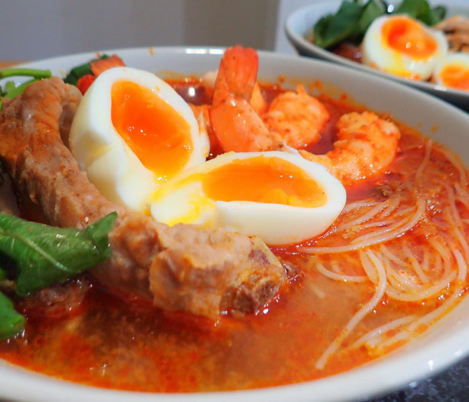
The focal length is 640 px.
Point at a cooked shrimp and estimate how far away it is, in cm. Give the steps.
Position in the image: (251, 107)
Opposite edges: (215, 86), (317, 139)
Span in pixels = √((317 − 215)² + (139 − 86)²) = 115 px
Physical span ≈ 3.8 cm
Depth = focal length × physical span / span in pixels = 640 × 3.8 / 115 = 21.1 cm
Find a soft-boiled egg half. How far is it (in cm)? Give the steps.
Position in the image: (254, 197)
Opposite edges: (152, 195), (345, 198)
Span in pixels = √((345 − 152)² + (198 − 195)²) = 193 px
Physical span ≈ 5.2 cm
Depth = focal length × physical span / span in pixels = 640 × 5.2 / 193 = 17.2 cm
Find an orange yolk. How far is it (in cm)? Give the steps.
Position in the image: (264, 183)
Opposite edges: (204, 177), (323, 189)
Span in pixels = √((323 − 204)² + (189 − 177)²) = 120 px
Physical span ≈ 3.3 cm
Depth = focal length × physical span / span in pixels = 640 × 3.3 / 120 = 17.6 cm
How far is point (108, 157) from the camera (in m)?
0.169
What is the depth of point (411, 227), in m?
0.182
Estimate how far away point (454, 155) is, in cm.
20.6
